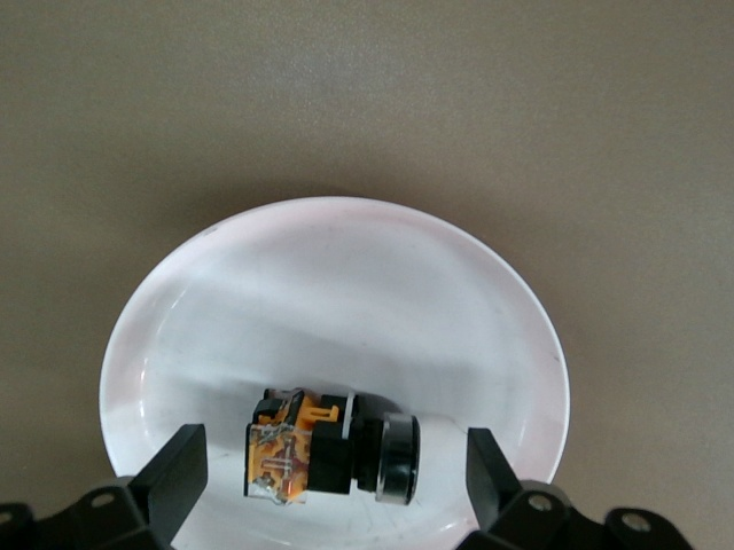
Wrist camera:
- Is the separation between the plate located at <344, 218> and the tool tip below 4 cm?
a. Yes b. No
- b
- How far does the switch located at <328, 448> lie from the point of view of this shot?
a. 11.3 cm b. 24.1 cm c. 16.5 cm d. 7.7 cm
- c
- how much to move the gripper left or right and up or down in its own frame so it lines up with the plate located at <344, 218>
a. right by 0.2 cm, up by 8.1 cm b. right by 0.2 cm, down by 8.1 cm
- a
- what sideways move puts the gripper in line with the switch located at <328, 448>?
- Left by 0.4 cm.
